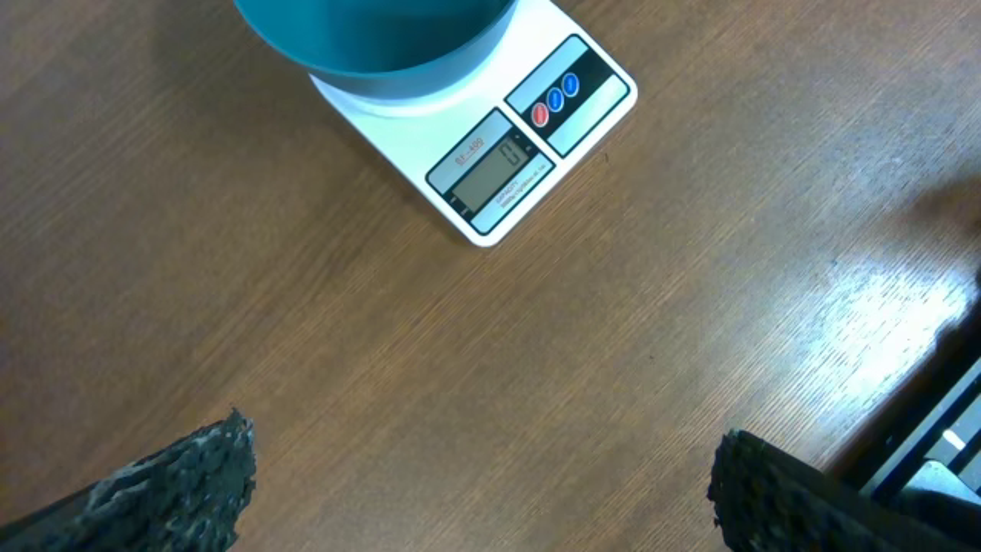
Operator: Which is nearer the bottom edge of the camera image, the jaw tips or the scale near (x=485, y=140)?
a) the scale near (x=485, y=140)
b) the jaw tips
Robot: b
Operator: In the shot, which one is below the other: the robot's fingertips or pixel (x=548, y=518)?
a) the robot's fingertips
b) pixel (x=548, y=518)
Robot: b
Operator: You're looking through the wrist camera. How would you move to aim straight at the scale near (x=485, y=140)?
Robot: 0.004 m to the left, 0.009 m up
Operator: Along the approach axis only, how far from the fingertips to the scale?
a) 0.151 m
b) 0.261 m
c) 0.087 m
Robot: b
